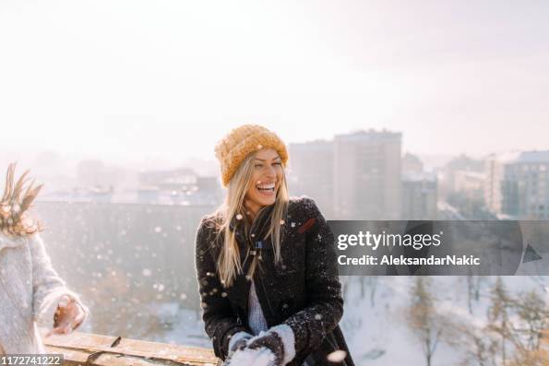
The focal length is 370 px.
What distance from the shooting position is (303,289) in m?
1.56

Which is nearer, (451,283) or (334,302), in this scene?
(334,302)

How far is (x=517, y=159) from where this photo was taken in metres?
35.3

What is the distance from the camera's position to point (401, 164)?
40.1 metres

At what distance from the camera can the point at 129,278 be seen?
25231 millimetres

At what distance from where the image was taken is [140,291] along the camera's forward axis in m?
24.7

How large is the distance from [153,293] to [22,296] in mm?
24894

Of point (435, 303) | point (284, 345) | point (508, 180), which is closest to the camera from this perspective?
point (284, 345)

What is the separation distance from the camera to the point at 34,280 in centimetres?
170

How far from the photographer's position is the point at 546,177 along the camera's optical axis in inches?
1258

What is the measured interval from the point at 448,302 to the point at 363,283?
18.8ft

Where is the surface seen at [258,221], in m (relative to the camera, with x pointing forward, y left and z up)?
(1.62, 0.07, -0.17)

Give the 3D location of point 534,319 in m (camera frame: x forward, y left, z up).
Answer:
(13.66, -9.60, -5.04)

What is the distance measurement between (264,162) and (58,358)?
1756mm

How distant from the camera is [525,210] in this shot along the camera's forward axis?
3455 cm

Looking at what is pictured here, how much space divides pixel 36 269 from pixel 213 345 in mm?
909

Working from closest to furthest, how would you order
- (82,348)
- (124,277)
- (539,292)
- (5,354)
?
(5,354) < (82,348) < (539,292) < (124,277)

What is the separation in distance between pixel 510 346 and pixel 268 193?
1846 cm

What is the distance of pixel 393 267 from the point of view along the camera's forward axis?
114 inches

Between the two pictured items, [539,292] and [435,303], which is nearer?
[539,292]

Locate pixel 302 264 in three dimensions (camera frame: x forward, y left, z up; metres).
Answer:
(1.56, -0.12, -0.34)

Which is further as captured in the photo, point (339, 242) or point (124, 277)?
point (124, 277)

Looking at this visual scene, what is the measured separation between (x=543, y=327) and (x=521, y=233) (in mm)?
12457
